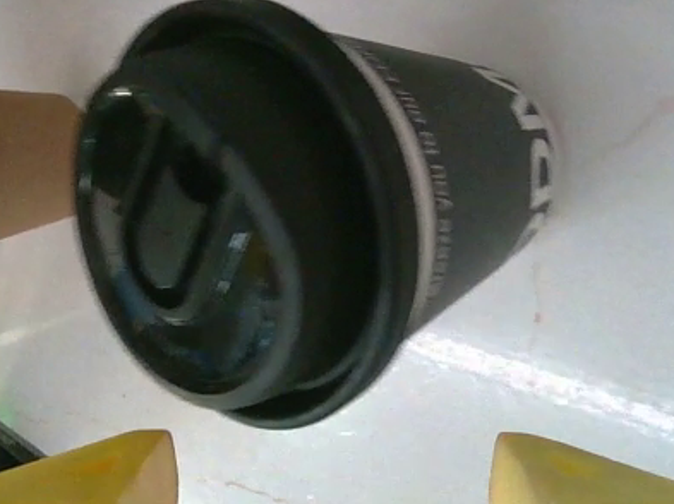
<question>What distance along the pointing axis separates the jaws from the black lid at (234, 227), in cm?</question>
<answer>3.5 cm</answer>
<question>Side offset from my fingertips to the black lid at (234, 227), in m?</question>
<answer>0.017 m to the left</answer>
